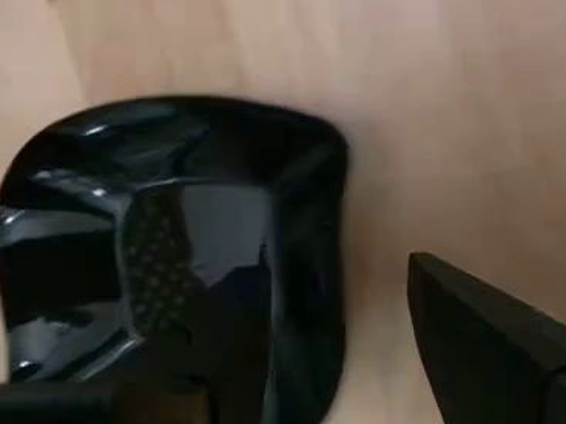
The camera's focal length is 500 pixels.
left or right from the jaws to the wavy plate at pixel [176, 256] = Left
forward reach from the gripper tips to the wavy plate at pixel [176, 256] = 0.6 cm
